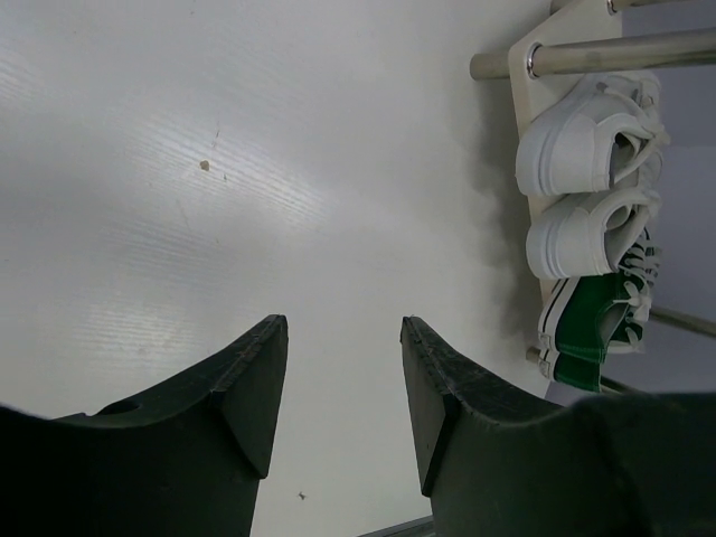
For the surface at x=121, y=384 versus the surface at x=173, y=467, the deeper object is the surface at x=121, y=384.
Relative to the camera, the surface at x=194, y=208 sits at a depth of 29.2 cm.
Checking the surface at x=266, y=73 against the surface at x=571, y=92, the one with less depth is the surface at x=266, y=73.
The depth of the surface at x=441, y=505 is 8.8 cm.
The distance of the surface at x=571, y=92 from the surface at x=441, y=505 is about 46.5 cm.
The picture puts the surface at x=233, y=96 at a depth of 28.9 cm.
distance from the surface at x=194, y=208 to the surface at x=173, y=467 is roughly 25.5 cm
